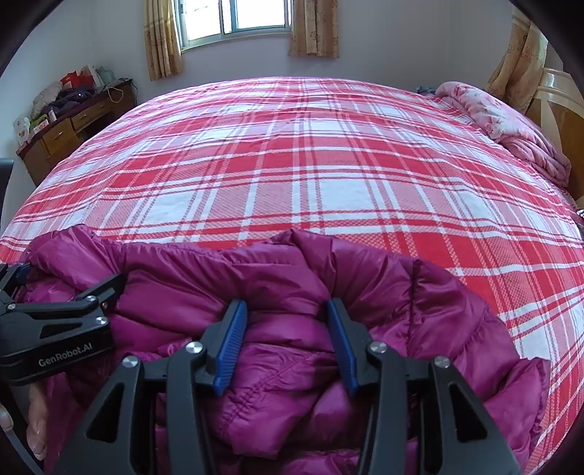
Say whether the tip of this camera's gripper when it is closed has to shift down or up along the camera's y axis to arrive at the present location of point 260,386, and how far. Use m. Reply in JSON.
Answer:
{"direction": "down", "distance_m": 0.021}

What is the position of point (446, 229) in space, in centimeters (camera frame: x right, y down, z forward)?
(13.8, -1.7, 15.6)

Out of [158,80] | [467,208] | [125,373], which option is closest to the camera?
[125,373]

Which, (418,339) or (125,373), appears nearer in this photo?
(125,373)

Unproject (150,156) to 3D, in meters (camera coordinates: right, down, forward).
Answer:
(-0.204, -0.140, 0.271)

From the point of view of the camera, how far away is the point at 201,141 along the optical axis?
0.283 metres

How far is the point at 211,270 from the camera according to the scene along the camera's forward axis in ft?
0.390

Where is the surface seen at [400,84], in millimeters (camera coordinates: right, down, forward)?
(927, -1329, 1255)

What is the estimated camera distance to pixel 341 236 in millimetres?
153

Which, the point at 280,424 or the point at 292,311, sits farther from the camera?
the point at 292,311

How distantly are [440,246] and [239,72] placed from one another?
1.994 metres

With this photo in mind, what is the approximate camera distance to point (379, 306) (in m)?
0.108

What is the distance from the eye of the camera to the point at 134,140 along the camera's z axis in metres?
0.351

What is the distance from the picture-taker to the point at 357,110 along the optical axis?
371mm

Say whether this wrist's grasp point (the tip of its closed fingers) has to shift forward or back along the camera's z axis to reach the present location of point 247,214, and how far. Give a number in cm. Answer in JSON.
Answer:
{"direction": "forward", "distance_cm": 4.4}

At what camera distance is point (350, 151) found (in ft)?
0.772

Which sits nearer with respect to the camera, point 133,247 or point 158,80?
point 133,247

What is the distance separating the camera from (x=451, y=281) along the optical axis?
9.7 centimetres

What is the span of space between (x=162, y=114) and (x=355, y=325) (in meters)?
0.677

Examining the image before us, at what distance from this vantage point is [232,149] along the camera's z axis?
0.253 meters

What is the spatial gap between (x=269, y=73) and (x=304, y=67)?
29.1 cm

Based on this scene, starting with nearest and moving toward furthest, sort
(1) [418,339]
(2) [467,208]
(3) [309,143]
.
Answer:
(1) [418,339], (2) [467,208], (3) [309,143]

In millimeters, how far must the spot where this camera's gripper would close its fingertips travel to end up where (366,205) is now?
106

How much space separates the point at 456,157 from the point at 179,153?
423 mm

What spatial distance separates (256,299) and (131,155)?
342mm

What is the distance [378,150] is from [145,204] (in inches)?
10.83

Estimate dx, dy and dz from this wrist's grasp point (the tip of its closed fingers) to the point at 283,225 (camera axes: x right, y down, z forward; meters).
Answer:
(-0.002, -0.054, 0.034)
